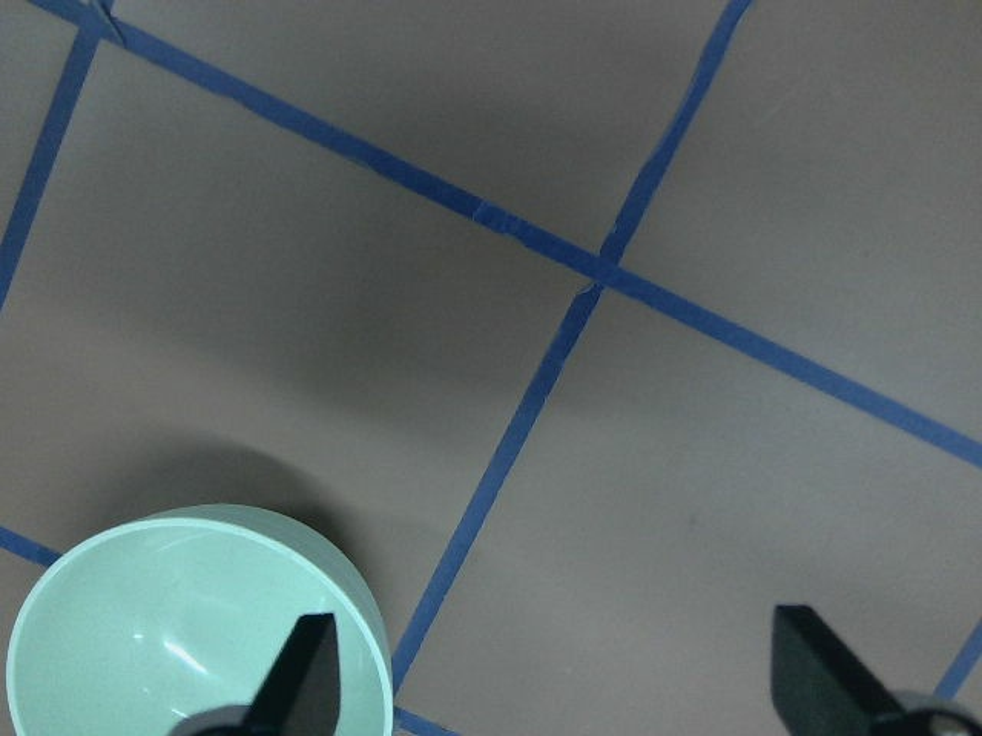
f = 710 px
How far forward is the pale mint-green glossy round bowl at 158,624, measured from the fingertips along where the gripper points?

Approx. 15.4cm.

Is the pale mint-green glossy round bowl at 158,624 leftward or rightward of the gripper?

Left.

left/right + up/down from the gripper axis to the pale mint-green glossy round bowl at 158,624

Left: 16.7cm, down: 7.6cm.

